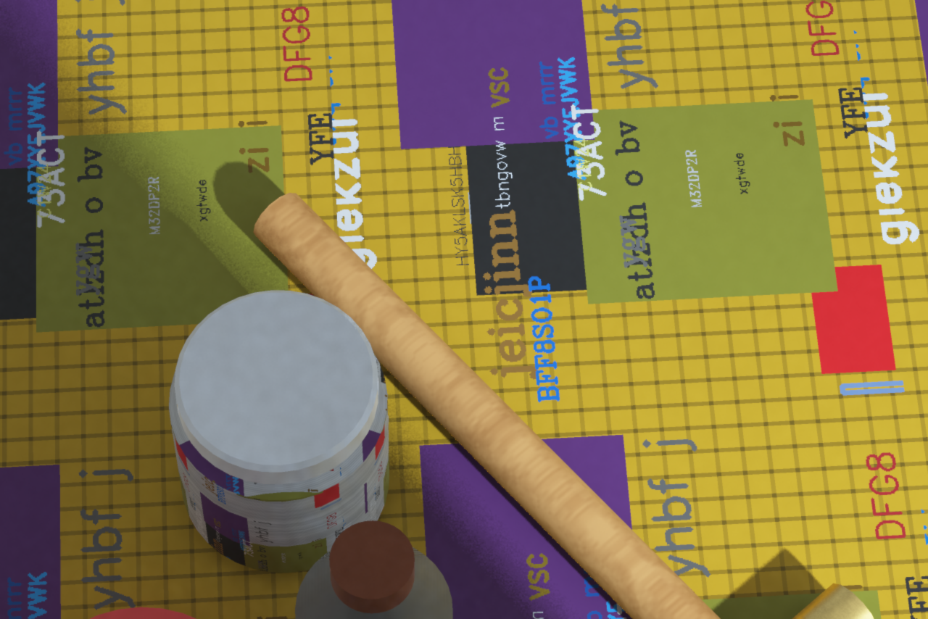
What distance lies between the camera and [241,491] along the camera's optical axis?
1.232 m

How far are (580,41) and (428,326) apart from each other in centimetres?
16.6

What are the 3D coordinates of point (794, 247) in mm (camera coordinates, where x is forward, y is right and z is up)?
(1372, 140, 26)

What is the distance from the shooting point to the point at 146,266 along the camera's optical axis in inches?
53.74

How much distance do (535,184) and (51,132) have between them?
8.25 inches

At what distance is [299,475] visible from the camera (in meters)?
1.223

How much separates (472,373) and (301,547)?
106 mm

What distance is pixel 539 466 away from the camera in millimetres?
1295

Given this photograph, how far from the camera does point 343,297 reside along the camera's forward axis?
4.373 ft

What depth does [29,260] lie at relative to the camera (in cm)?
136.6

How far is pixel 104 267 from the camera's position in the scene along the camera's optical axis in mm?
1365

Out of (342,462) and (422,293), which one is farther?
(422,293)

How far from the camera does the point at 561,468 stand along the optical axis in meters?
1.297

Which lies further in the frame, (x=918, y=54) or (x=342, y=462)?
(x=918, y=54)

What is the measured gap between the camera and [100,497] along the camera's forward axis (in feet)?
4.314

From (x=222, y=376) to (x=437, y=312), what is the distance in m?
0.149

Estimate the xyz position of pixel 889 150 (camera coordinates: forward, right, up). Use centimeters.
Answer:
(139.5, 18.3, 6.9)

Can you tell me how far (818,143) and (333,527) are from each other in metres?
0.287

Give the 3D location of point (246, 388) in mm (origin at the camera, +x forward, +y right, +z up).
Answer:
(1232, -83, -30)

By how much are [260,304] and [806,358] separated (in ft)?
0.798
